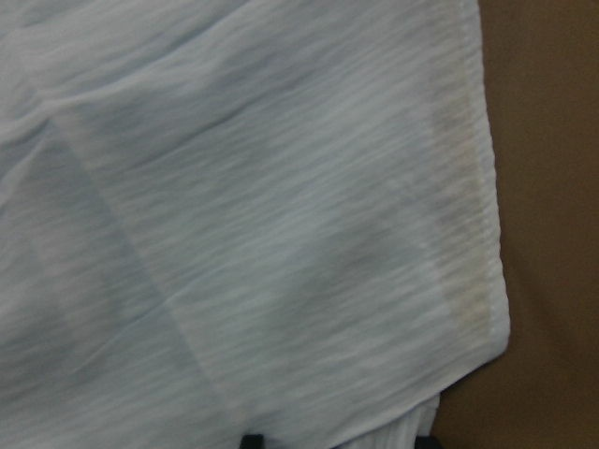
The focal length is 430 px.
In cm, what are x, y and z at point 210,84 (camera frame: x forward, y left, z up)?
(15.9, 3.3, 5.1)

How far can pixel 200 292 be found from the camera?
0.148 metres

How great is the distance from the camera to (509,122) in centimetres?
15.3

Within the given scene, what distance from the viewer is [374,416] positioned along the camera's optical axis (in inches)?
5.59

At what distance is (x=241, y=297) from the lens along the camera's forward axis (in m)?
0.148

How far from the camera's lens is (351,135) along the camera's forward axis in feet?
0.507

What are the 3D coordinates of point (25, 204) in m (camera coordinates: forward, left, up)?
(0.152, 0.097, 0.007)

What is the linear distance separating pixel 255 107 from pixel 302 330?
8.1cm

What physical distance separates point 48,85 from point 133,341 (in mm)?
97

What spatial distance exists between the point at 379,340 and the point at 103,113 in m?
0.124

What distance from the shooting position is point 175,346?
14.6 cm

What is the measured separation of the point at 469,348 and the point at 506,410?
0.023 meters

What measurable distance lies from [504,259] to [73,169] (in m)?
0.153

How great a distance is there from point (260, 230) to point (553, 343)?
0.105m

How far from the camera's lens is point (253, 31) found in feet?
0.525

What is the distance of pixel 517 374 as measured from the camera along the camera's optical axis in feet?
0.468

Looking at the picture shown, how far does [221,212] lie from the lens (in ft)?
0.501

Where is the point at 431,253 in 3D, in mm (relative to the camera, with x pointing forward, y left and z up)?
(148, -45, -10)
